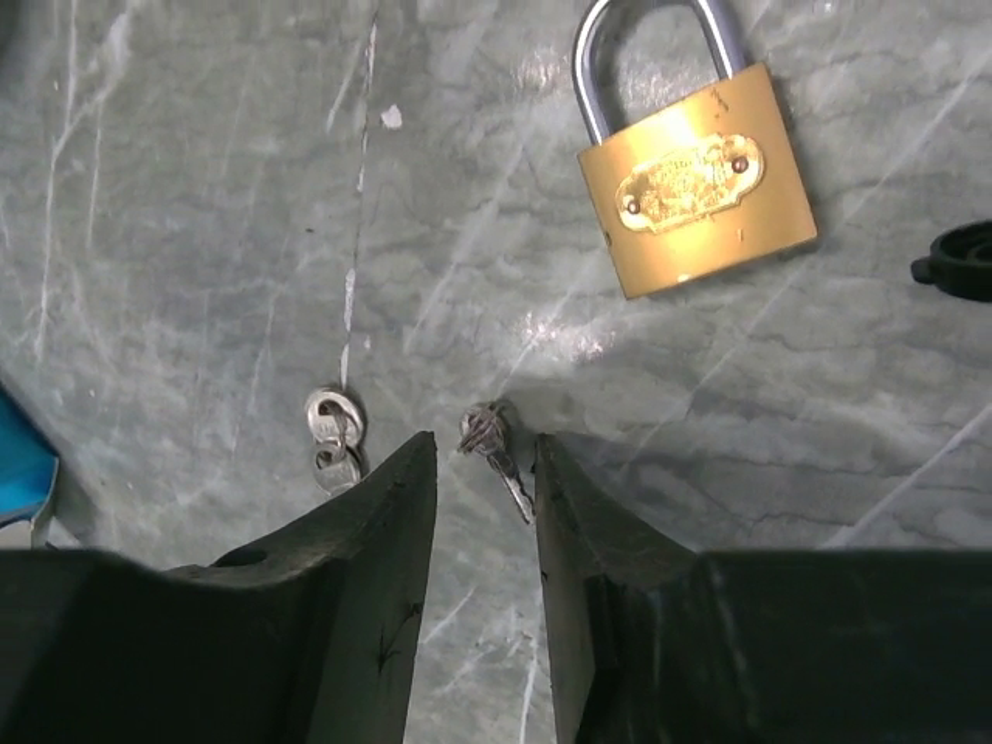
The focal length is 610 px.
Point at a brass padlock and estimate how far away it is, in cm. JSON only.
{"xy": [698, 192], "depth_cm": 10.8}
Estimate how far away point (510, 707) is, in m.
0.181
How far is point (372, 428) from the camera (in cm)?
18.3
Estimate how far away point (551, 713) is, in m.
0.173
